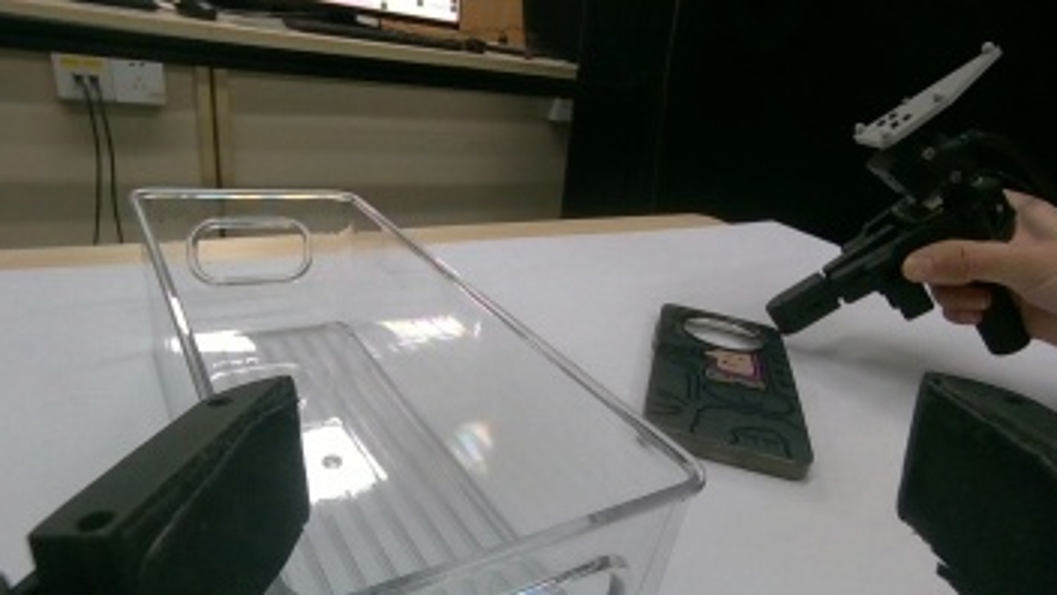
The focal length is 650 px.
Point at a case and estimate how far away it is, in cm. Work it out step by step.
Position in the image: (734, 389)
Edges: (648, 370), (803, 409)
Size in pixels = sqrt((803 - 648)^2 + (409 - 370)^2) = 160 px
Real size ≈ 7.9 cm
Depth = focal length * real size / size in pixels = 650 * 7.9 / 160 = 32.1 cm
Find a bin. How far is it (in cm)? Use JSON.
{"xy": [397, 437], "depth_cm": 27.6}
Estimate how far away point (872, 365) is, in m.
0.42
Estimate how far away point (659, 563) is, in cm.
15.8
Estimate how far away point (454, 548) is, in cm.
22.5
